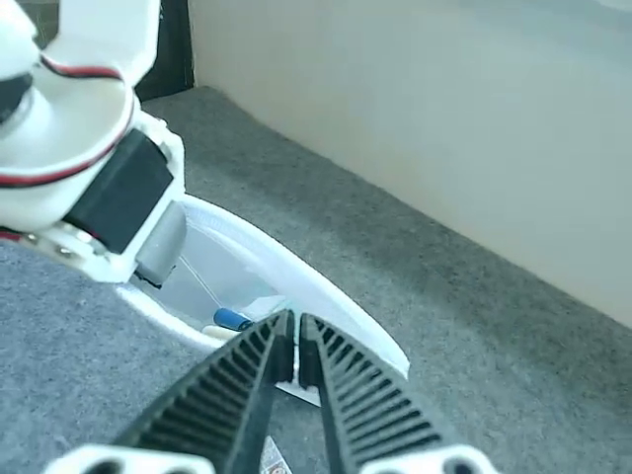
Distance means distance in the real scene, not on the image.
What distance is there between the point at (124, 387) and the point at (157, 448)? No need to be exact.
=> 0.27 m
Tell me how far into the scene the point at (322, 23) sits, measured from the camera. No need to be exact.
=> 0.49 m
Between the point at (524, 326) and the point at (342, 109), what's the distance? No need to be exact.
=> 0.31 m
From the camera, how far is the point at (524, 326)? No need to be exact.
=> 0.39 m
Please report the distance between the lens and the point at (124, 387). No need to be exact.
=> 0.31 m
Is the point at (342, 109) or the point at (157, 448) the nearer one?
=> the point at (157, 448)
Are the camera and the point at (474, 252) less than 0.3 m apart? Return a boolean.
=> false
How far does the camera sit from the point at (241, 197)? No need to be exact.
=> 0.49 m
